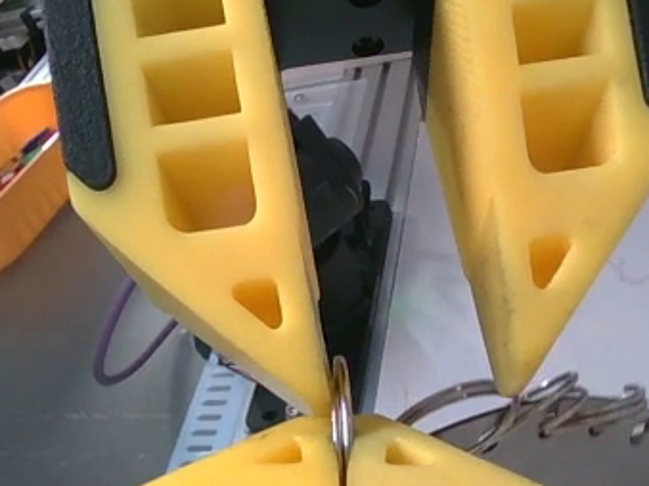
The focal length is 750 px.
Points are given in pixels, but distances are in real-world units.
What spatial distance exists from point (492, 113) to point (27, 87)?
32.66 inches

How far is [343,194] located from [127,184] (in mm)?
346

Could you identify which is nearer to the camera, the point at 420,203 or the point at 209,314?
the point at 209,314

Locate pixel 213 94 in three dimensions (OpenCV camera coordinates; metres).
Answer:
(-0.014, -0.019, 0.094)

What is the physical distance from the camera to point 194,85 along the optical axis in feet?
0.303

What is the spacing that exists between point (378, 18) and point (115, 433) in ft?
1.430

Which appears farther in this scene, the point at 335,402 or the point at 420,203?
the point at 420,203

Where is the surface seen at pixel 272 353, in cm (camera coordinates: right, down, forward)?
(-0.6, 1.2, 8.7)

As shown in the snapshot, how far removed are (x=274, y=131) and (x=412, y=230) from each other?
1.554ft

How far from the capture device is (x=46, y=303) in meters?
0.641

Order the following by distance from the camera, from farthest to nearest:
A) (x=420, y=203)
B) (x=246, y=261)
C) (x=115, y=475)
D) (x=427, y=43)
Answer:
(x=420, y=203) > (x=115, y=475) > (x=427, y=43) > (x=246, y=261)

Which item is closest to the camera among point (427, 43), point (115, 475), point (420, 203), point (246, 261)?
point (246, 261)

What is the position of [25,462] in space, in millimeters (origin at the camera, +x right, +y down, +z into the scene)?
(-201, 147, 521)

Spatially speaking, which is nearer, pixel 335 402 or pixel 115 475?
pixel 335 402

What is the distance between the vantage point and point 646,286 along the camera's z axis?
0.454 metres

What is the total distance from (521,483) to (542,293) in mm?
22

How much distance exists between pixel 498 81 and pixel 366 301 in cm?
41.9

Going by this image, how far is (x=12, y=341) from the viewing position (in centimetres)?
61.8

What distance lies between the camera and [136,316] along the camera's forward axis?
59.0cm

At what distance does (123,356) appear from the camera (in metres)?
0.562

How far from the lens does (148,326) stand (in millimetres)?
576

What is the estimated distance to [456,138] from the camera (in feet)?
0.350

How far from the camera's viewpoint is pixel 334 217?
1.413 ft
